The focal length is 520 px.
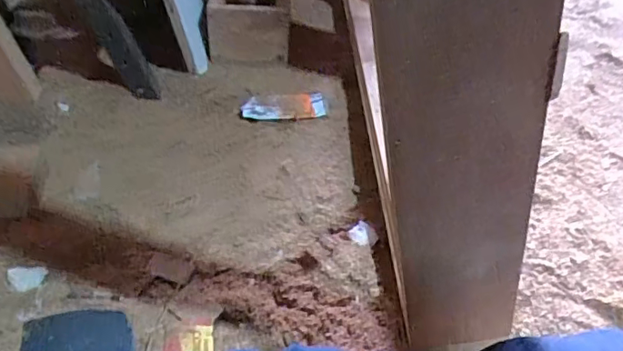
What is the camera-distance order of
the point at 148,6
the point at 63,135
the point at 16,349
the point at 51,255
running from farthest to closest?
the point at 148,6
the point at 63,135
the point at 51,255
the point at 16,349

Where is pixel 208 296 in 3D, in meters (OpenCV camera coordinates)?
(-0.124, 0.146, 0.628)

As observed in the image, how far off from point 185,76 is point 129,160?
0.801ft

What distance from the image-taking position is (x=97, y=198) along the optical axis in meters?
0.703

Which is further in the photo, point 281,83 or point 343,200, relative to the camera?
point 281,83

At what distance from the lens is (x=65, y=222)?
67.1 centimetres

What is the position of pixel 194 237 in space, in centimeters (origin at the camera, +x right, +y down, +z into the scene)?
(-15.6, 8.3, 69.1)

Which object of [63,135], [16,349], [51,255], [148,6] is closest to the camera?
[16,349]

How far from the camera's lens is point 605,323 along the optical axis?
63.9 cm

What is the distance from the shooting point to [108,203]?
0.700 metres

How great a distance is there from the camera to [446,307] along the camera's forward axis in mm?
485

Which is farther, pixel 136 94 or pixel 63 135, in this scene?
pixel 136 94

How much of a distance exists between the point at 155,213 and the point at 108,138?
161mm

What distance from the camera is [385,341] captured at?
1.962 feet

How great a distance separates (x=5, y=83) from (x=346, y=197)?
0.538 metres

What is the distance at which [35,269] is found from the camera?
2.032 feet

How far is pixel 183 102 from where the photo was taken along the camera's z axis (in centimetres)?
89.8

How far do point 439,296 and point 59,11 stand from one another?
2.452 ft

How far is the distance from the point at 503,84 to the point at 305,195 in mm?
477

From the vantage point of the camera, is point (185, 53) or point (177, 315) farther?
point (185, 53)

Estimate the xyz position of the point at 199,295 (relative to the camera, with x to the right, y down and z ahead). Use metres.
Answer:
(-0.135, 0.145, 0.627)

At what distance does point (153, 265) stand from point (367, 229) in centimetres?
28.7

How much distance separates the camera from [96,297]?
24.32 inches
